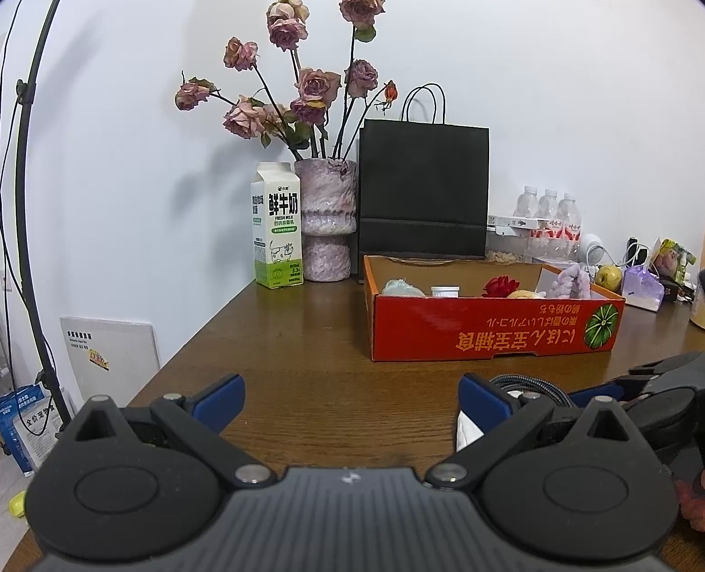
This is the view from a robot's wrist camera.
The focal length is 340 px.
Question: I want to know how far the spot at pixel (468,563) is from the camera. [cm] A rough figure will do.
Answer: roughly 3 cm

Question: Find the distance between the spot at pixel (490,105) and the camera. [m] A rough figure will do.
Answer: roughly 0.67 m

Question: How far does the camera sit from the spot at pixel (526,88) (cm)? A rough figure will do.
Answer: roughly 65 cm

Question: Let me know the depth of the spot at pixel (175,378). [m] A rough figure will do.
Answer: roughly 0.29 m

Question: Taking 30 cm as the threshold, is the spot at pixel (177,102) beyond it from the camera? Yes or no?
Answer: yes

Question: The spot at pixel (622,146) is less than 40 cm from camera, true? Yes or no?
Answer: no

